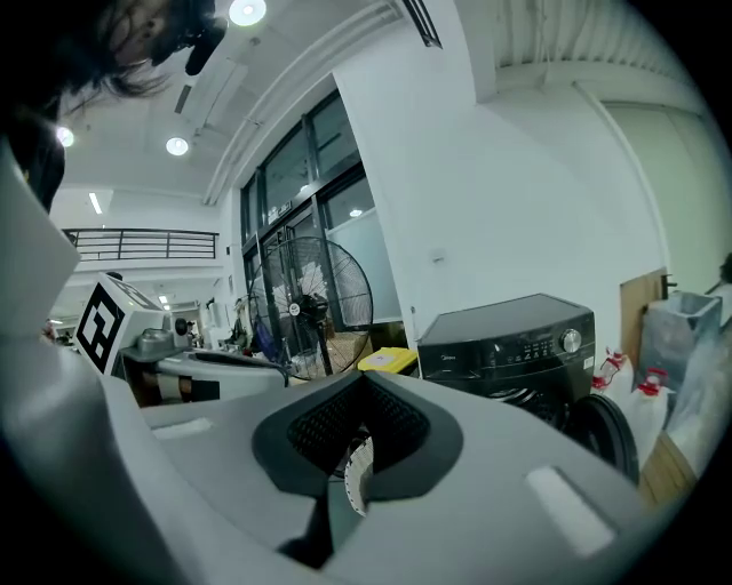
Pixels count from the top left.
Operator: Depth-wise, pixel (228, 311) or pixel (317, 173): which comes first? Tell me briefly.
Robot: Closer: pixel (317, 173)
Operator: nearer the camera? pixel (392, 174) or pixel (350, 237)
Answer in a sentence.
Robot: I'd say pixel (392, 174).
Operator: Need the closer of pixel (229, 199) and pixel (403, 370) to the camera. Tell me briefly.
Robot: Pixel (403, 370), by the look of it.
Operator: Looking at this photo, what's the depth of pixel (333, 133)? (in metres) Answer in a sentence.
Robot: Its depth is about 2.11 meters.
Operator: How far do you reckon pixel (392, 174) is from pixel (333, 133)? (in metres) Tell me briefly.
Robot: Estimated: 1.79 meters.
